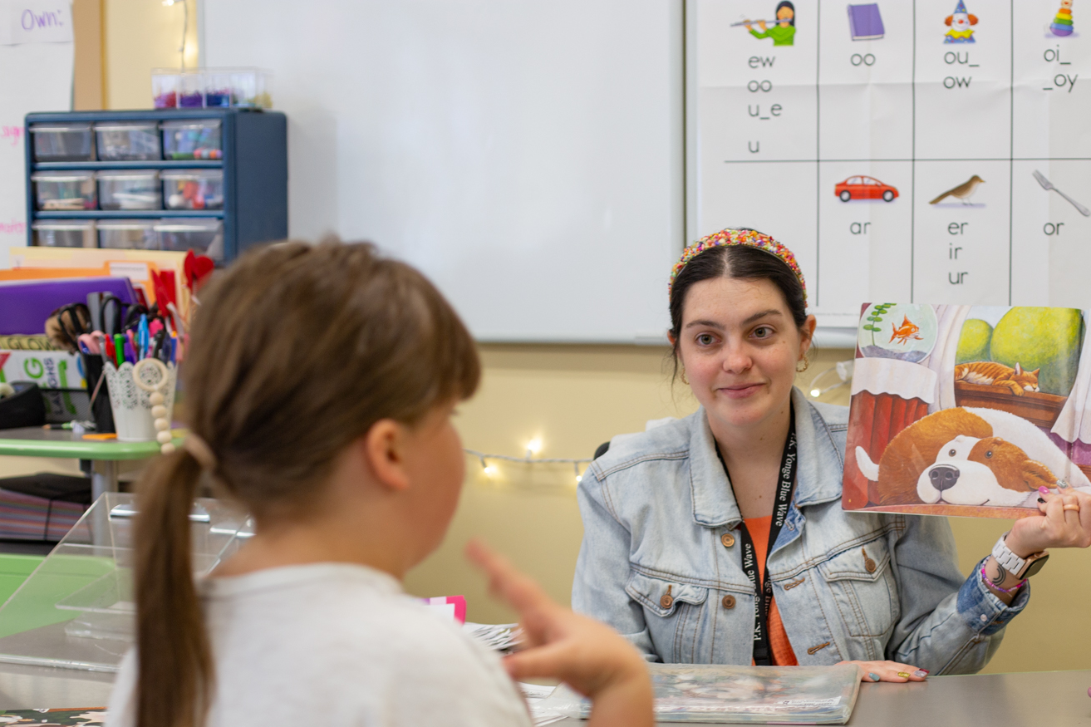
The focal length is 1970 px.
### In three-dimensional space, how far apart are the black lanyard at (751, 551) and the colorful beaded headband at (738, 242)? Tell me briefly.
The distance from the black lanyard at (751, 551) to the colorful beaded headband at (738, 242) is 0.41m.

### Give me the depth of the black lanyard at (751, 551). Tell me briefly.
The camera is separated from the black lanyard at (751, 551) by 2.62m.

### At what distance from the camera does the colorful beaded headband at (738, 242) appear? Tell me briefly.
The colorful beaded headband at (738, 242) sits 2.62m from the camera.

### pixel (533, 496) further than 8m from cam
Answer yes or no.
no

